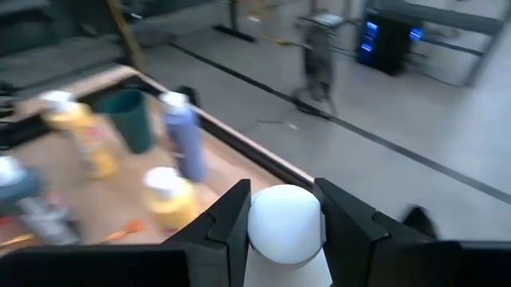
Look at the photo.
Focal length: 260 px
Looking at the picture, what's the actual width of the small purple bottle, in cm? Reply in plain English.
Just about 4.7 cm.

If I drew a straight line from the white cap located at (284, 228) to the small purple bottle located at (180, 118), how long would it be, in cm? Reply in plain English.
32.3 cm

Now determine: the white cap located at (284, 228) or the small purple bottle, which is farther from the camera? Reply in plain English.
My answer is the small purple bottle.

